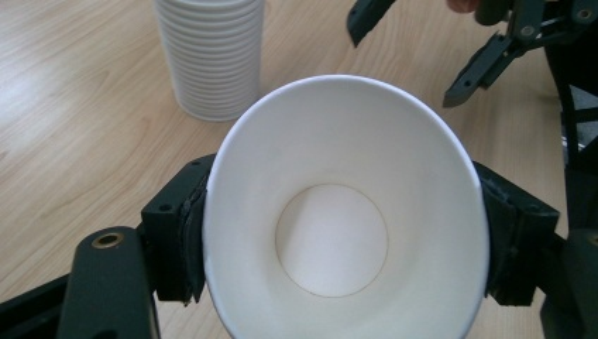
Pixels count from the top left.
* **the cup at [339, 212] z-depth:** 4.4 in.
* **the surface at [535, 19] depth (from camera):** 6.0 in.
* **deeper of the surface at [557, 158] and the surface at [64, 266]:** The surface at [557, 158].
* **depth order the surface at [55, 238] vs the surface at [138, 58] - farther:** The surface at [138, 58].
